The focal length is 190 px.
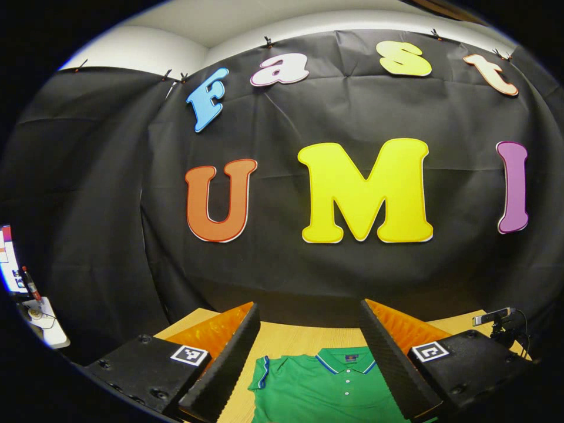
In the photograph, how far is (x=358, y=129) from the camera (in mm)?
404

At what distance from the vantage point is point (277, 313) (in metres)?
0.51

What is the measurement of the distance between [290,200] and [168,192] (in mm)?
481

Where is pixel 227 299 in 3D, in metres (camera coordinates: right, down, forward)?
(-0.199, 0.335, 0.564)

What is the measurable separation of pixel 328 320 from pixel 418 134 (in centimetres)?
65.0

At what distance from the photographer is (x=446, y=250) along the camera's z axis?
35.0cm

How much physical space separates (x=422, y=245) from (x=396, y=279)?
0.399ft

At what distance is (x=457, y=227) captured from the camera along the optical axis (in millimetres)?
334

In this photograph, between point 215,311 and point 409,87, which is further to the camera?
point 215,311

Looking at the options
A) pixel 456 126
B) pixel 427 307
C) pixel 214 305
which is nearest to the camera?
pixel 456 126

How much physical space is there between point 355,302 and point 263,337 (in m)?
0.30

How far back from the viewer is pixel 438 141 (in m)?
0.33

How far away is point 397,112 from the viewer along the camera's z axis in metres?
0.36

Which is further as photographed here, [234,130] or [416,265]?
[234,130]

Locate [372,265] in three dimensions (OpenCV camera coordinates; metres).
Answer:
(0.222, 0.155, 0.413)

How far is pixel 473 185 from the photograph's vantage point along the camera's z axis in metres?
0.30

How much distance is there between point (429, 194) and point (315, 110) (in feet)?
1.30

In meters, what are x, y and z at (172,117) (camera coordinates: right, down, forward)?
(-0.532, -0.482, 0.659)

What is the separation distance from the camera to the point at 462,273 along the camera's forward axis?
12.49 inches

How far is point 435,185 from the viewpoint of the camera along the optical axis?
0.34m

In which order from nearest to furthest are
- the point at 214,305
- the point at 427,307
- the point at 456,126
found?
the point at 456,126
the point at 427,307
the point at 214,305

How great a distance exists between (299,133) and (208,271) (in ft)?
1.83

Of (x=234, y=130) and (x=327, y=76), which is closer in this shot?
(x=327, y=76)
